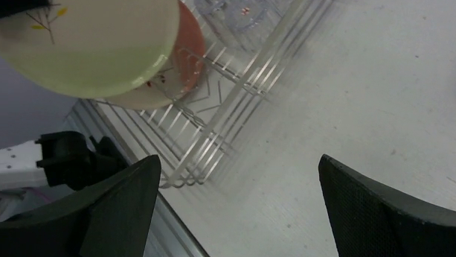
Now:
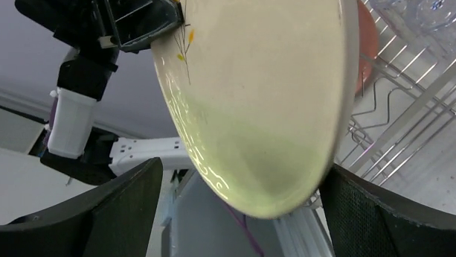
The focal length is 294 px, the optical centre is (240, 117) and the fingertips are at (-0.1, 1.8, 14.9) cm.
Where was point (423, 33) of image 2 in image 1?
[238, 31]
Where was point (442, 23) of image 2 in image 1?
[250, 23]
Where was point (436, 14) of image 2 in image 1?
[244, 18]
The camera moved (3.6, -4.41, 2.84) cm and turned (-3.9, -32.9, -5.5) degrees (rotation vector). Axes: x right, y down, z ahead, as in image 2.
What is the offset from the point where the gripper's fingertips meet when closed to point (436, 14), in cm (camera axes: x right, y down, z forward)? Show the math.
Same point in image 1: (244, 18)
Lens distortion: small
With the camera's turn undone = (244, 18) rotated by (3.9, 32.9, 5.5) degrees = (453, -19)
Shift in y = -19 - 14 = -33 px
Pixels from centre = -19 - 117 = -136 px
Depth = (focal length * move down - pixels from centre * move ahead) / shift = (294 * (-4.41) - (-136) * 2.84) / (-33) = (-1296.54 - (-386.24)) / (-33) = -910.3 / (-33) = 27.6 cm
Right of the camera ~ 18.7 cm
Down from the camera ~ -9.8 cm
From the fingertips = (right, down, depth) - fingertips = (18.7, -9.8, 27.6) - (-0.1, 1.8, 14.9) = (18.8, -11.6, 12.7) cm
Would the fingertips close on that exact spot? no
